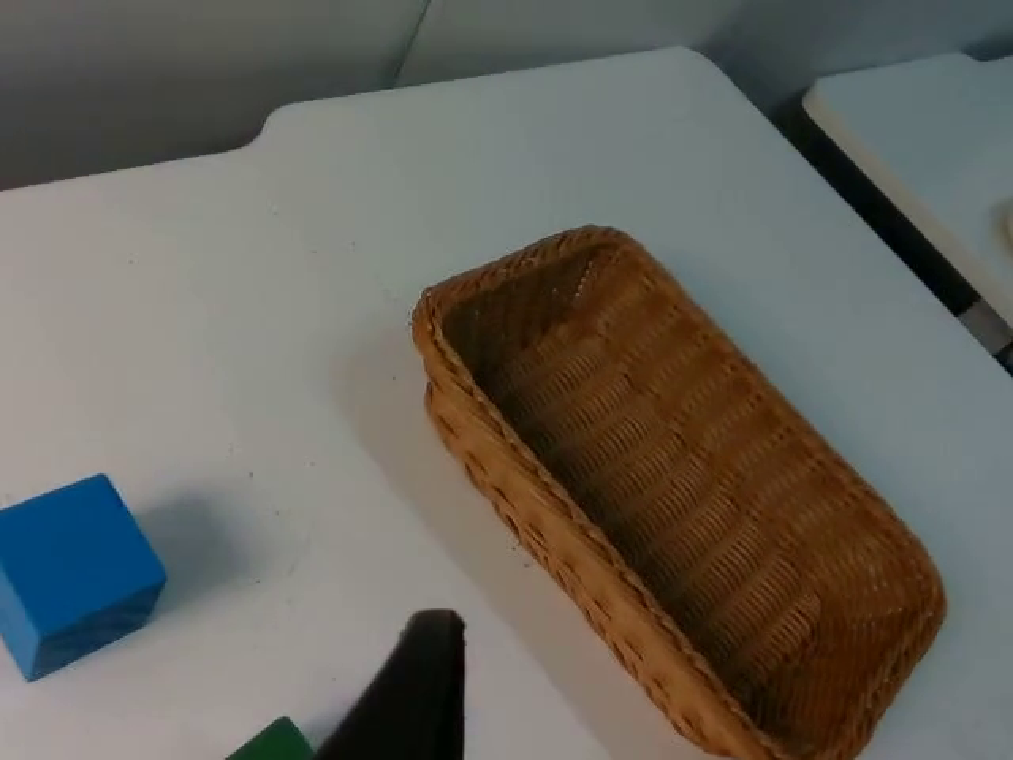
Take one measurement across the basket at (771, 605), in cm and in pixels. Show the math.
Real span ≈ 30.7 cm
Edges: (478, 269), (875, 723)
Span in the image = √((875 - 478)² + (723 - 269)²) = 603 px
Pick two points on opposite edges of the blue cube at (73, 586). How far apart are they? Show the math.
Real span ≈ 6.6 cm
Edges: (30, 499), (103, 645)
Span in the image = √((103 - 30)² + (645 - 499)²) = 163 px
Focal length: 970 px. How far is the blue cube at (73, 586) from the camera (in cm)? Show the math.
Depth = focal length × real span / span in the image = 970 × 6.6 / 163 = 39.3 cm
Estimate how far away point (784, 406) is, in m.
0.58
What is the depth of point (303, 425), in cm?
50.7
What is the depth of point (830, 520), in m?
0.57
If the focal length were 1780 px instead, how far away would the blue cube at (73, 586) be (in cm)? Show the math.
Depth = focal length × real span / span in the image = 1780 × 6.6 / 163 = 72.1 cm
